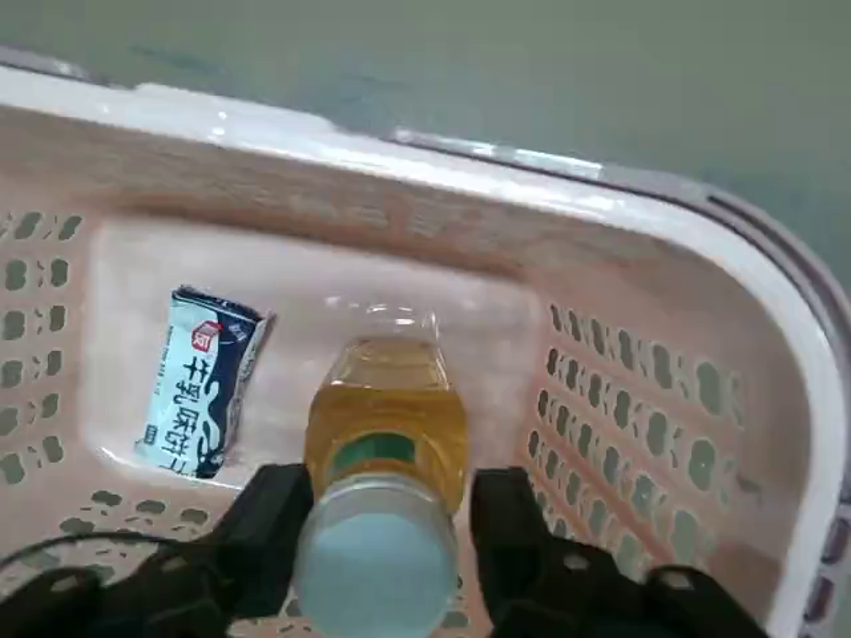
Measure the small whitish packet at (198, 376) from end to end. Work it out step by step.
Physical span ≈ 8.9 cm
Edge pixels: (170, 469), (223, 299)
Apparent span = sqrt((223 - 170)^2 + (469 - 299)^2) = 178 px
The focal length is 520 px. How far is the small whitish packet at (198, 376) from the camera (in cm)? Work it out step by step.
Depth = focal length * physical span / apparent span = 520 * 8.9 / 178 = 26.0 cm
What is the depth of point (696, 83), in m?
0.262
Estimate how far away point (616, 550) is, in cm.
18.1
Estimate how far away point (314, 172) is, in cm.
11.6
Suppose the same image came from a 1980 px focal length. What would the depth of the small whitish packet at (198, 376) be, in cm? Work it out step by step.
Depth = focal length * physical span / apparent span = 1980 * 8.9 / 178 = 99.0 cm
